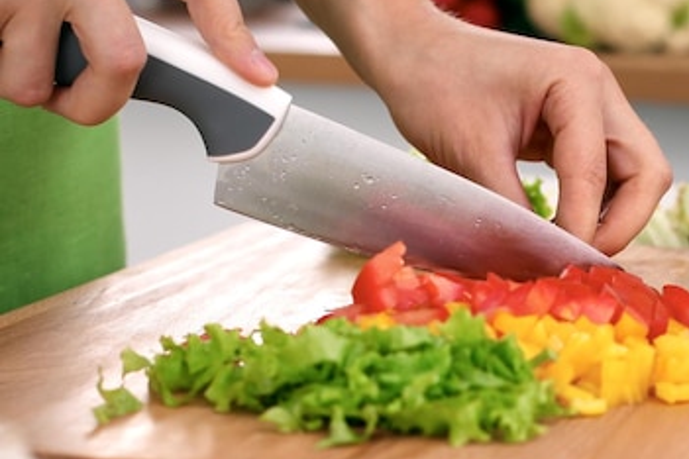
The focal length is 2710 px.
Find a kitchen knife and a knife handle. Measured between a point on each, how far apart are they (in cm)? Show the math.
Kitchen knife: pixel (338, 171), depth ≈ 134.8 cm
Knife handle: pixel (195, 91), depth ≈ 128.6 cm
Offset across the image ≈ 7.3 cm
Depth offset = 134.8 - 128.6 = 6.2 cm
Distance = √(offset across the image² + depth offset²) = √(7.3² + 6.2²) = 9.6 cm
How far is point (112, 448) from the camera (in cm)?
117.6
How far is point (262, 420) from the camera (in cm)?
120.5
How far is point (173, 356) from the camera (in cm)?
123.9
